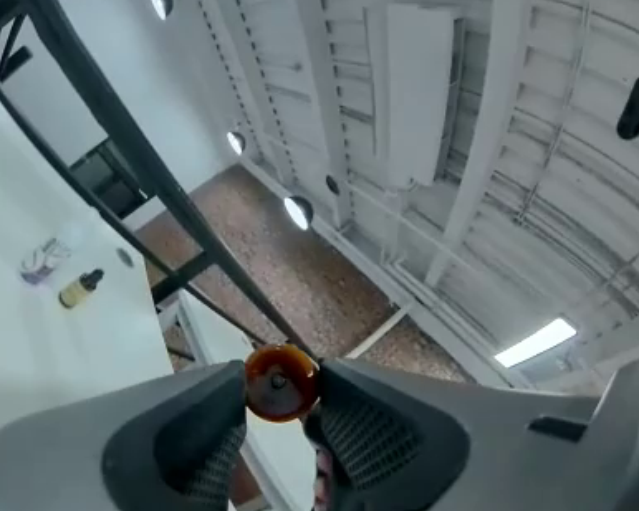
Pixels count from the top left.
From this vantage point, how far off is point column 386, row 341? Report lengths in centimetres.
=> About 367.7 cm.
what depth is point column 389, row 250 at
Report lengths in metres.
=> About 3.832 m.
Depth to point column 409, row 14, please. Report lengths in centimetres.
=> About 116.8 cm.
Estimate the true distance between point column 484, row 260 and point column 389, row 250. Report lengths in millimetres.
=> About 1449 mm.
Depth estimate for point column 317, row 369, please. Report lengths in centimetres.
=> About 10.5 cm.
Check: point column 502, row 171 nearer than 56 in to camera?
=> No.
